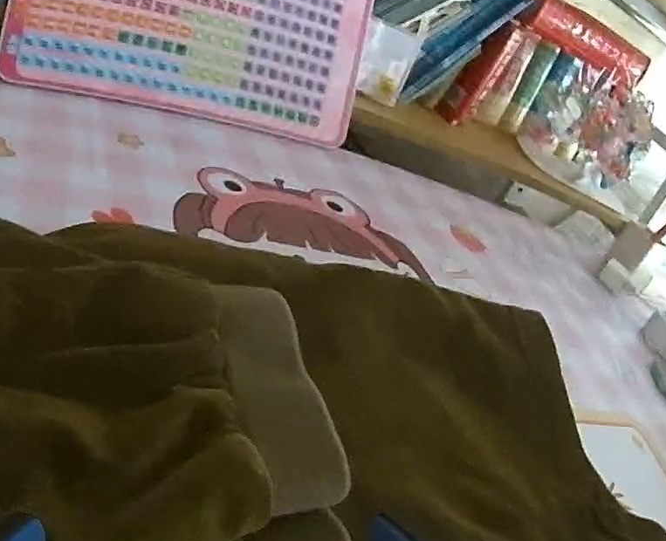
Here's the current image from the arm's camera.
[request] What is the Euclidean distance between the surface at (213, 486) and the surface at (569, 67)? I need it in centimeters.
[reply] Best guess: 78.0cm.
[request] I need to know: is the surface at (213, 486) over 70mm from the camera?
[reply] yep
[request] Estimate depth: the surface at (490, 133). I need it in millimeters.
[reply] That's 809mm.
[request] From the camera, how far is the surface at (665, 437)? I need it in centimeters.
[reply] About 48.3cm from the camera.
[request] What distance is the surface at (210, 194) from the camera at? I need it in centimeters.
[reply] It's about 43.2cm away.
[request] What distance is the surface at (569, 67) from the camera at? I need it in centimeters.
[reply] 79.1cm.
